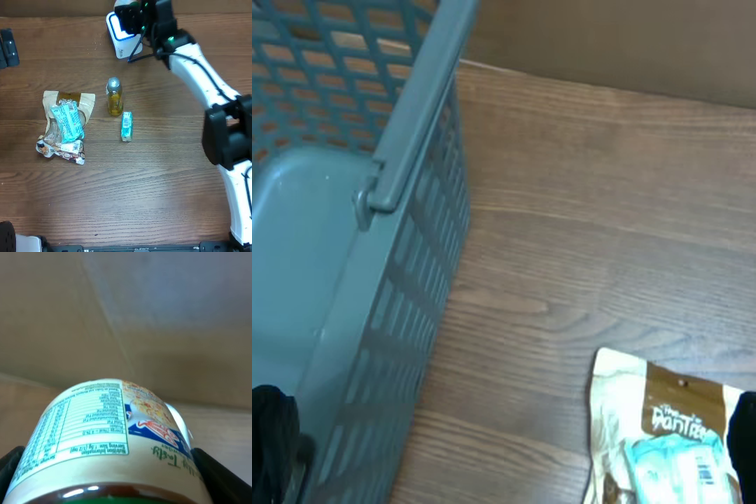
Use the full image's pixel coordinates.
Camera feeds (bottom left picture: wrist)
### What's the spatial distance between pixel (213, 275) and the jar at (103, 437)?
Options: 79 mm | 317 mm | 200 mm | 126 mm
126 mm

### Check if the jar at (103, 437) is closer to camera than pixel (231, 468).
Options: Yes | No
Yes

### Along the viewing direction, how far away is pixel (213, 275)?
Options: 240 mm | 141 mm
141 mm

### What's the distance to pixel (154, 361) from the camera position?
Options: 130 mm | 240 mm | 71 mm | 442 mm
240 mm

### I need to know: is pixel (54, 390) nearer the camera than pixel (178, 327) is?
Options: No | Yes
No

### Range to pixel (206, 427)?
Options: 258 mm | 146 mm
258 mm

